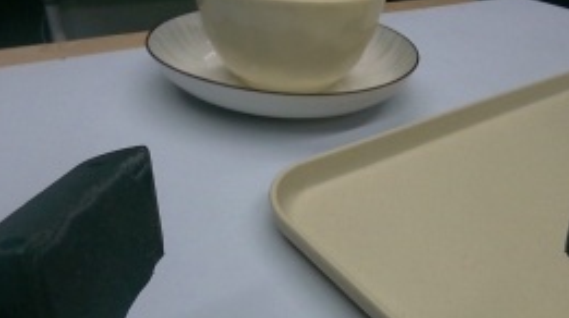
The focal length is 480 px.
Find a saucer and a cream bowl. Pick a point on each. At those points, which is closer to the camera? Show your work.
Saucer: pixel (182, 49), depth: about 33.8 cm
Cream bowl: pixel (291, 9), depth: about 24.8 cm
Comparison: 24.8 < 33.8
Closer to the camera: cream bowl
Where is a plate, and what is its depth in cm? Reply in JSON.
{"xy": [424, 212], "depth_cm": 22.2}
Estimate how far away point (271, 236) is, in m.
0.202
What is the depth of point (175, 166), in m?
0.240
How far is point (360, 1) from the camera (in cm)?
26.1
